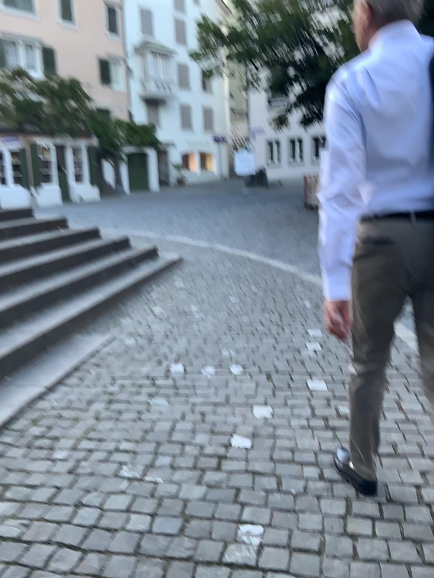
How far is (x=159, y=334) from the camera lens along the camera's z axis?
4.13 metres

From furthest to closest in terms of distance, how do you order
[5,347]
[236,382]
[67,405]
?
[5,347], [236,382], [67,405]

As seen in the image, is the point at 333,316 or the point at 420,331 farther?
the point at 420,331

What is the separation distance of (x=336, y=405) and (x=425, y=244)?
59.2 inches

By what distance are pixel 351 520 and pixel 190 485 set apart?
63 centimetres

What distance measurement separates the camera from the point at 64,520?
2006 millimetres

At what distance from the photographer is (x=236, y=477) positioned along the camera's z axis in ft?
7.36

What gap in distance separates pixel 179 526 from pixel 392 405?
1369mm

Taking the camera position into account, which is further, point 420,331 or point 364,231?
point 420,331

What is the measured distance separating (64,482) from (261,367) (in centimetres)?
151

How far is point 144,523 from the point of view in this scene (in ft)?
6.49

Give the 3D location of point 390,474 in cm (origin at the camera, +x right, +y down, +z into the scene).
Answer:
(70, 76, 225)

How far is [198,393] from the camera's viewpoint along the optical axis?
3.08 metres

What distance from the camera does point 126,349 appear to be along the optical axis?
381 cm

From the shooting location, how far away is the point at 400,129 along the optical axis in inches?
59.6

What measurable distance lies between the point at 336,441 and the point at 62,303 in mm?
2719

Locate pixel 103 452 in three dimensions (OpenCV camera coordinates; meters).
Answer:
(-0.50, 0.72, 2.47)

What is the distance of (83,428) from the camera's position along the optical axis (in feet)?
8.82

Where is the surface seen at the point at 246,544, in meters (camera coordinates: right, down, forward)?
(0.10, 0.86, 1.87)

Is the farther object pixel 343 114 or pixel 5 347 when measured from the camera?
pixel 5 347

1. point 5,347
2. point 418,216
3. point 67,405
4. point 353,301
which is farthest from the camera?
point 5,347

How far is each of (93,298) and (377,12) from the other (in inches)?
141

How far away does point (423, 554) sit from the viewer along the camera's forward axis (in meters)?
1.81
